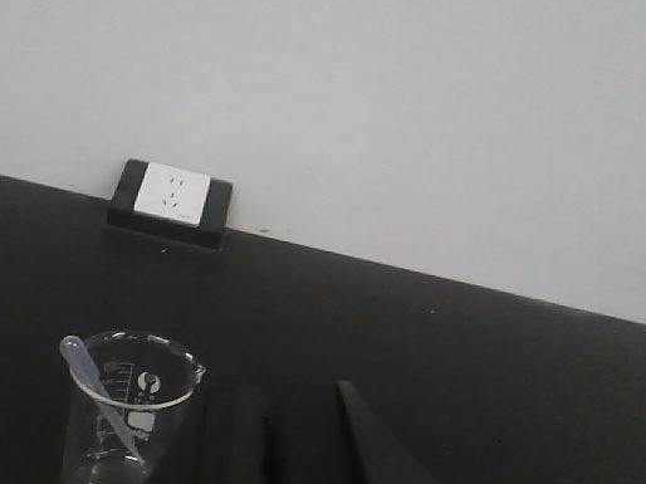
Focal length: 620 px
Q: How much is the width of the wall socket at (172,192)? (in cm)
A: Around 8.6 cm, I'd say.
Q: what depth is the wall socket at (172,192) at
(in cm)
A: Roughly 82.6 cm from the viewpoint.
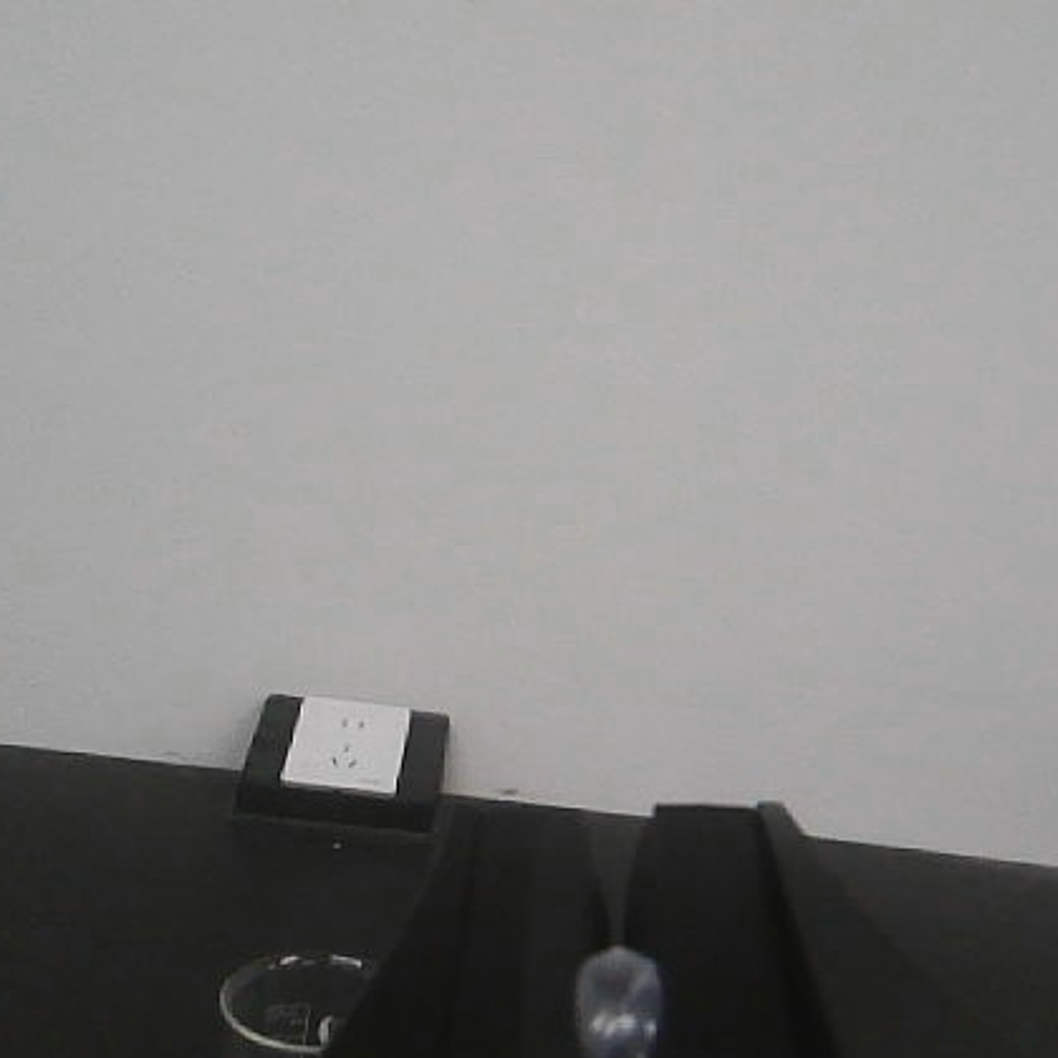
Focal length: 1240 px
Q: what depth is the wall socket at (349,743) at
(in cm)
A: Roughly 98.3 cm from the viewpoint.
